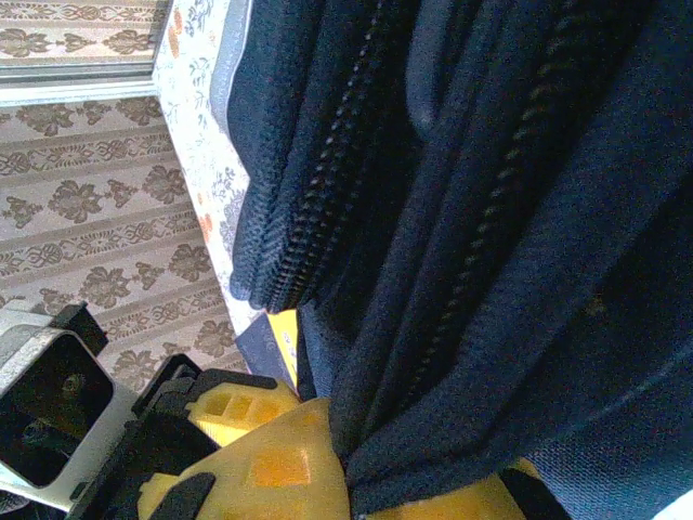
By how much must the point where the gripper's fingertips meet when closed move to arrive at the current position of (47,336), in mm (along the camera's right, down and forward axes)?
(-107, -9, 52)

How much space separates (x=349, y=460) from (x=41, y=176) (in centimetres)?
75.6

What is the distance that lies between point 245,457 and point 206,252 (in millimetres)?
733

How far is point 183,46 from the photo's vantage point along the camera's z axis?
0.51 metres

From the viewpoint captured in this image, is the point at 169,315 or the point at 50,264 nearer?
the point at 50,264

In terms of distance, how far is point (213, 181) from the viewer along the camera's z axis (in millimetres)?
565

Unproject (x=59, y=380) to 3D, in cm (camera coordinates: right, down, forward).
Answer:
(-10.5, 4.4, 15.0)

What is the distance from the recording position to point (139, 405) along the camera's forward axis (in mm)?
190

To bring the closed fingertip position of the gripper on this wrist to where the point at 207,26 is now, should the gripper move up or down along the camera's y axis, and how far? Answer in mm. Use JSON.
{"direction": "up", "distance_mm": 282}

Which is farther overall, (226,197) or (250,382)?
(226,197)

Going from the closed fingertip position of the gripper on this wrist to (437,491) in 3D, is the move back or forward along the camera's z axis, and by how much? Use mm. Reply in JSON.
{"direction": "back", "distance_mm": 36}

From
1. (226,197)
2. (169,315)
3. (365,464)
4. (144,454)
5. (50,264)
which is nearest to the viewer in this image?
(365,464)

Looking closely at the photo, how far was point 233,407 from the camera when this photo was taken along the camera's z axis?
0.18 m

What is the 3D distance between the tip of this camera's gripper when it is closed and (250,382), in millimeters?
103

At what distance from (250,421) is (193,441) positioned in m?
0.04

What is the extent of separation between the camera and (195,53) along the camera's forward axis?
1.615ft

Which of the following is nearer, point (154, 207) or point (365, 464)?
point (365, 464)

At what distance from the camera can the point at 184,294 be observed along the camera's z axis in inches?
28.79

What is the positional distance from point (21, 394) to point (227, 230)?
1.491 ft

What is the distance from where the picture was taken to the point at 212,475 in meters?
0.06

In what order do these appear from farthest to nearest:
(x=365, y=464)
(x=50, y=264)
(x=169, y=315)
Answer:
(x=169, y=315) > (x=50, y=264) > (x=365, y=464)

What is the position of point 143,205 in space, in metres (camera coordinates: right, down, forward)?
(-0.348, -0.092, 0.709)

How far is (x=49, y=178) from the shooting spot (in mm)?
642

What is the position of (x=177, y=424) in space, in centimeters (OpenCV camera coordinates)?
(-7.5, 7.1, 18.1)

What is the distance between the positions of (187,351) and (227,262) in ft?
0.69

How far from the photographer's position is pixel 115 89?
68.2 cm

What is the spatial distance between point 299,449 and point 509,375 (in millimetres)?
36
